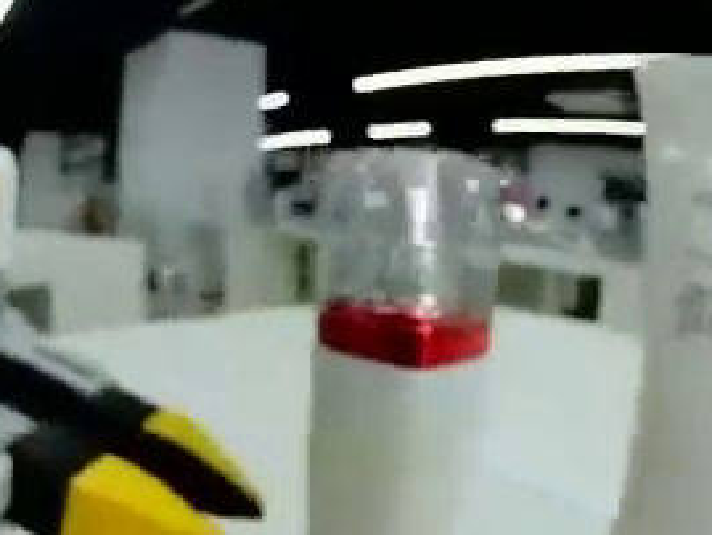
The distance from the camera to the spot at 109,284 is 2.003 m.
The estimated depth of the spot at 435,493 from the camera is 0.125 m.
Checking the spot at 324,456 against the spot at 287,507, the farther from the camera turns out to be the spot at 287,507.
The z-distance from the camera to the spot at 197,385 is 0.460 m.
Looking at the spot at 258,472 and the spot at 591,109, what sits nearer the lens is the spot at 258,472.
